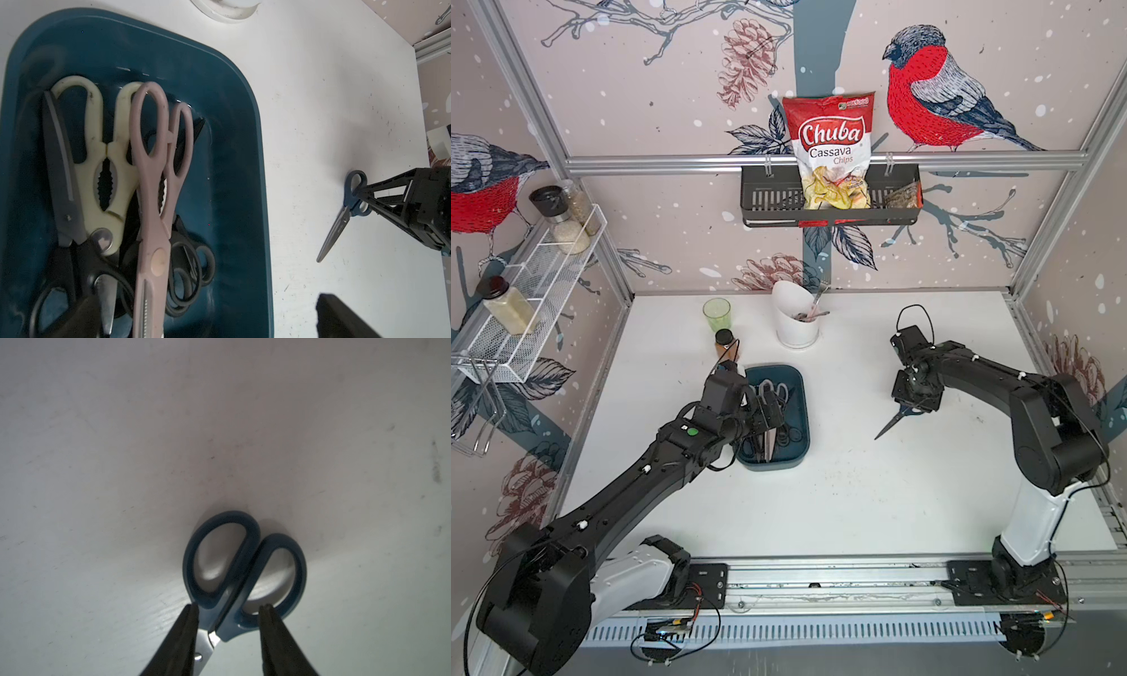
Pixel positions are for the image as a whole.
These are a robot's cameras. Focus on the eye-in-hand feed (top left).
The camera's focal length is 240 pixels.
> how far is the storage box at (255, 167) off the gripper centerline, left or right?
right by 0.04 meters
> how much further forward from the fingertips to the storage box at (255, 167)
0.11 meters
